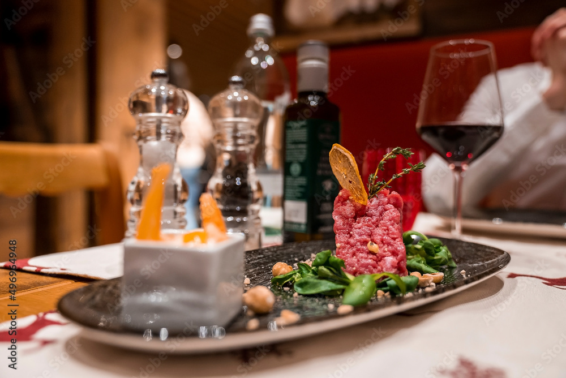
> depth from camera for the white ceramic cube dish
[inches] Tell me briefly.
It's 11.3 inches away.
> Out of the surface at column 115, row 218 and the wine glass, which one is the farther away? Tell me briefly.
It's the surface at column 115, row 218.
> What distance separates the pepper grinder near column 236, row 160 from the white ceramic cube dish near column 182, row 283? [inches] Tell me briefly.
Around 11.3 inches.
> Is it the surface at column 339, row 224 or the pepper grinder near column 236, row 160 that's closer to the camera? Tell me briefly.
The nearer one is the surface at column 339, row 224.
> Depth to the surface at column 239, row 187, please. [inches] Tell me briefly.
About 21.7 inches from the camera.
> Please report the distance between the lens and the surface at column 235, row 205. [inches] Tell me briefly.
Around 21.7 inches.
